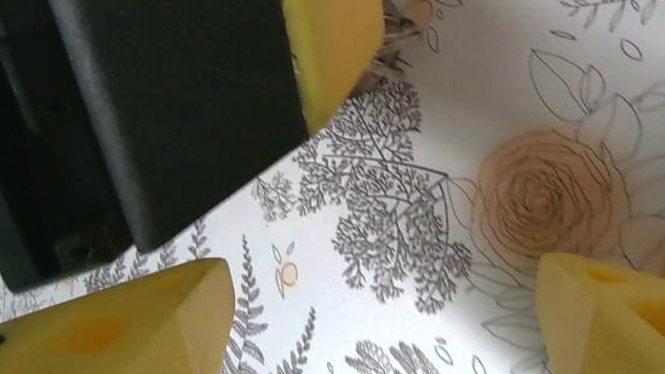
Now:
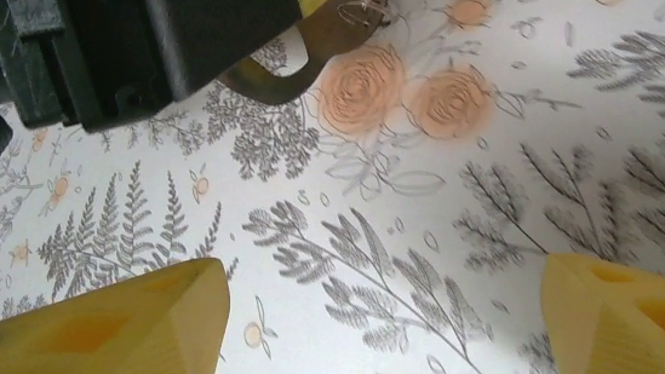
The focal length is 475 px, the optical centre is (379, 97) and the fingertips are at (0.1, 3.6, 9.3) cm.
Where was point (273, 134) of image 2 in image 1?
[396, 233]
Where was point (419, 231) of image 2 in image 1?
out of view
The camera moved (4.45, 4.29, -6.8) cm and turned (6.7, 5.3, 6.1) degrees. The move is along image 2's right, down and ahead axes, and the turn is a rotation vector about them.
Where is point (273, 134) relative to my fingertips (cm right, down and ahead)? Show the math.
In image 1: (396, 233)
Lens distortion: small
Corrected for the turn = (396, 233) rotated by (-6.7, -5.3, -6.1) degrees = (370, 295)
Parallax in y = 295 − 134 = 161 px
Pixels from centre = 295 − 97 = 198 px
Depth = (focal length × move down − pixels from centre × move ahead) ÷ parallax = (475 × 4.29 − 198 × (-6.8)) ÷ 161 = (2037.75 − (-1346.4)) ÷ 161 = 3384.15 ÷ 161 = 21.0 cm
Right of the camera = (x − centre x) × depth ÷ focal length = (273 − 379) × 21.0 ÷ 475 = -4.7 cm
Down from the camera = (y − centre y) × depth ÷ focal length = (134 − 97) × 21.0 ÷ 475 = 1.6 cm
From the fingertips = (right, down, depth) − fingertips = (-4.7, 1.6, 21.0) − (0.1, 3.6, 9.3) = (-4.8, -2.0, 11.7) cm
Between the fingers? no
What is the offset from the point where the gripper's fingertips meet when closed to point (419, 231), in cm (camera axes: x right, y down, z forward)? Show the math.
In image 1: out of view, so can't triangulate
Depth ≈ 16.1 cm
Right of the camera = (x − centre x) × depth ÷ focal length = (419 − 379) × 16.1 ÷ 475 = 1.4 cm
Down from the camera = (y − centre y) × depth ÷ focal length = (231 − 97) × 16.1 ÷ 475 = 4.5 cm
From the fingertips = (right, down, depth) − fingertips = (1.4, 4.5, 16.1) − (0.1, 3.6, 9.3) = (1.3, 0.9, 6.8) cm
Between the fingers? no
